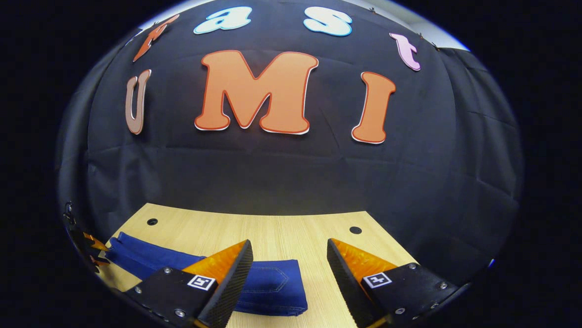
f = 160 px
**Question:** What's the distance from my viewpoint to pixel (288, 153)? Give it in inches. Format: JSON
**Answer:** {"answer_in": 21.3}

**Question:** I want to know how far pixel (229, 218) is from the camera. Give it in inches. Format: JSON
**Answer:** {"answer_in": 23.5}

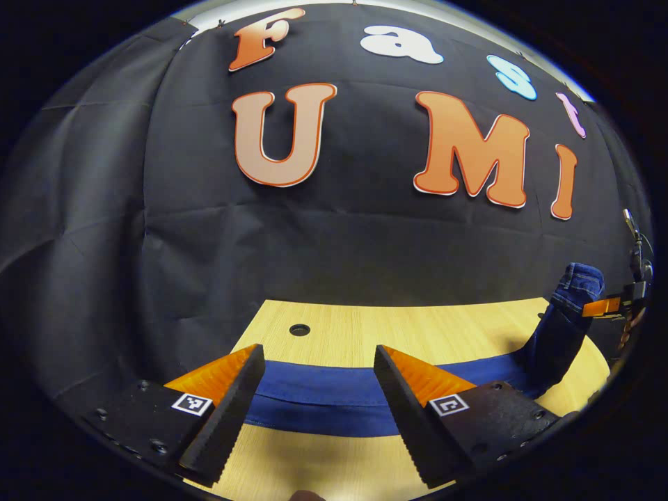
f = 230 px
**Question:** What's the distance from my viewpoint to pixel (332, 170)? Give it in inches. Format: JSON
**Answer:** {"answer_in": 18.0}

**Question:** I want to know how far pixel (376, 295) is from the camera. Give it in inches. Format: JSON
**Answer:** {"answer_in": 24.1}

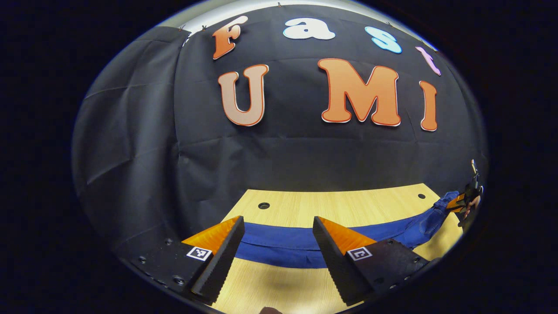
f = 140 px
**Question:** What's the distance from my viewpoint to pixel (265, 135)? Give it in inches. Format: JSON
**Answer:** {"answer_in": 21.8}

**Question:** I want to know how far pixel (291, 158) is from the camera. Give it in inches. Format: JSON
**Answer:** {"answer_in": 23.0}

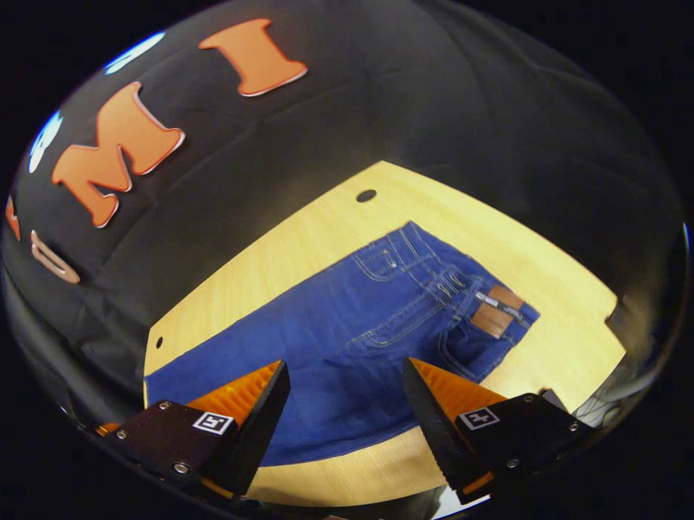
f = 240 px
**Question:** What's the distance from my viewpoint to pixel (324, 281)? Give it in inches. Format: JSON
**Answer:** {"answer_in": 16.8}

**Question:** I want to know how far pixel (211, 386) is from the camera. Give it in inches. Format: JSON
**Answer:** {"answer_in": 13.9}

